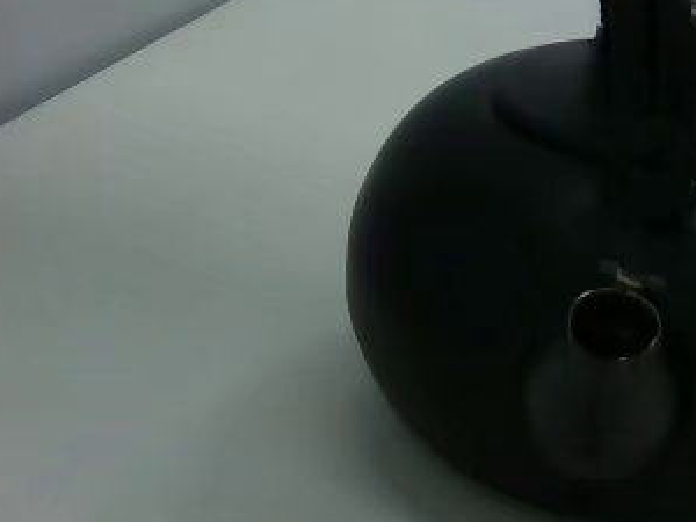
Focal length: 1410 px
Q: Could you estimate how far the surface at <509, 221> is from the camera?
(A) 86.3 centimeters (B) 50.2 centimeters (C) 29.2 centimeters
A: C
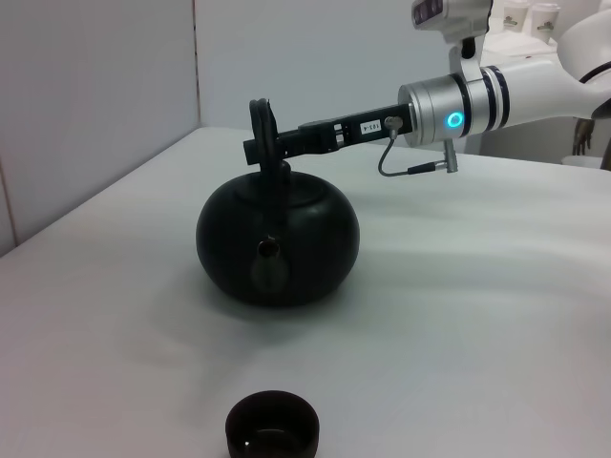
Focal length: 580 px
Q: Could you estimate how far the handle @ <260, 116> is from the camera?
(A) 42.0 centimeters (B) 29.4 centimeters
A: A
